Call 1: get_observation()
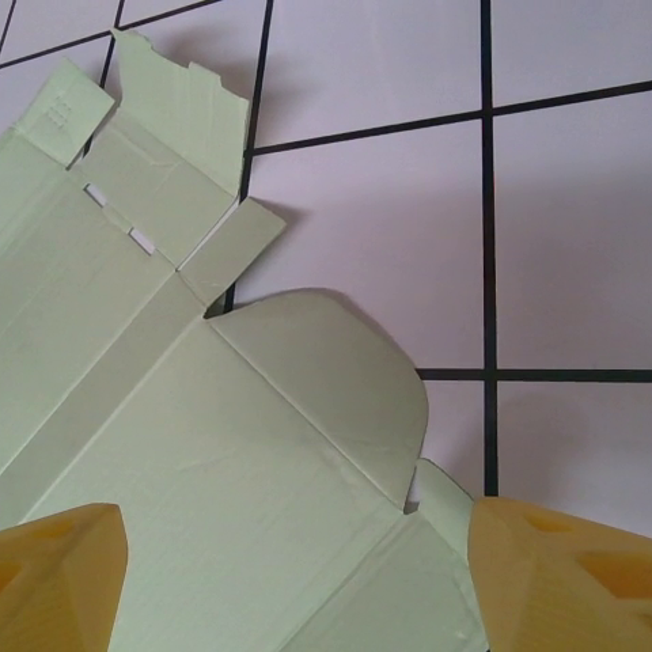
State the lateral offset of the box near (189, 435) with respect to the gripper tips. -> Left 3.9cm.
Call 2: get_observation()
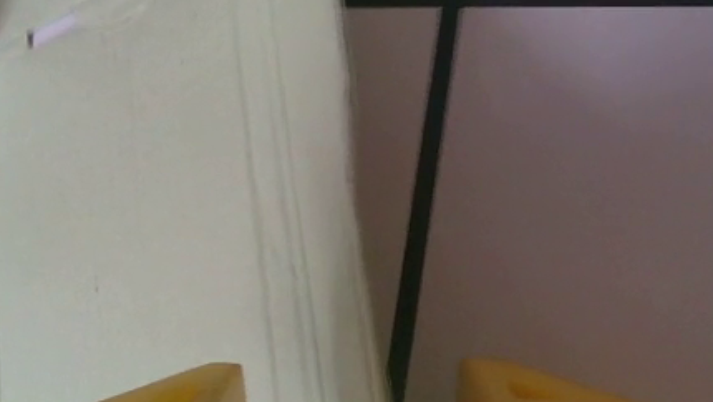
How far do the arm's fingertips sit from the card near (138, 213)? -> About 7.3cm.
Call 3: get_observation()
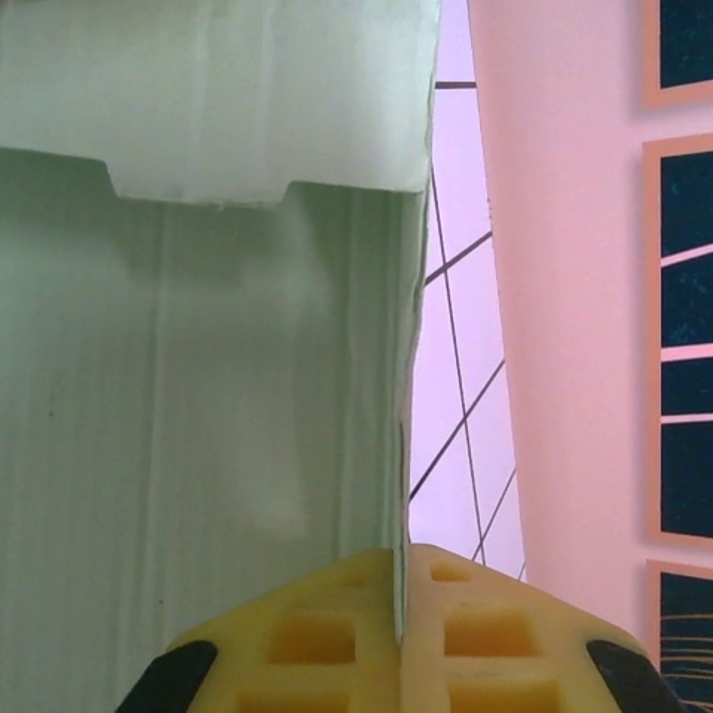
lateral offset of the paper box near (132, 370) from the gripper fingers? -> Left 4.4cm.
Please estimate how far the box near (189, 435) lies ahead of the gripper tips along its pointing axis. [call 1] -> About 10.0cm.
